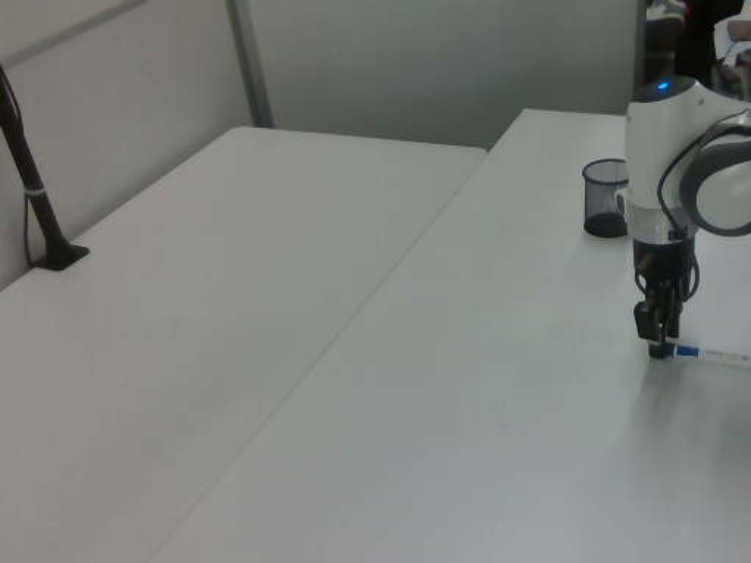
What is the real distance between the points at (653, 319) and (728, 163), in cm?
25.4
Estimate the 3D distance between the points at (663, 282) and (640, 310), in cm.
4.6
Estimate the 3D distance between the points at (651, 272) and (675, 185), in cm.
12.0
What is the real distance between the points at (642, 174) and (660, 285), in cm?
15.3
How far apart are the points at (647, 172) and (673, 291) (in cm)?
17.5
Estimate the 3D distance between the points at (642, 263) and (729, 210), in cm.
19.8
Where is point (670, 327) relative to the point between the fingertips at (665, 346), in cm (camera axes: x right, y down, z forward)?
0.9, -2.6, 0.7
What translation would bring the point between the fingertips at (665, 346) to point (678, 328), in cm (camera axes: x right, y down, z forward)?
1.8, -2.4, 0.2
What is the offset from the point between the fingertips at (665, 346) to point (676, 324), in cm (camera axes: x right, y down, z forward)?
1.6, -3.0, -0.1
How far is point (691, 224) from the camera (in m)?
1.06
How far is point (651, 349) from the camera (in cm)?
116.9
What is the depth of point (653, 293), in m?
1.11
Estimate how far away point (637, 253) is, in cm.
110.6
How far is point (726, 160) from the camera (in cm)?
90.2
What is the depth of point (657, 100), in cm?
97.1
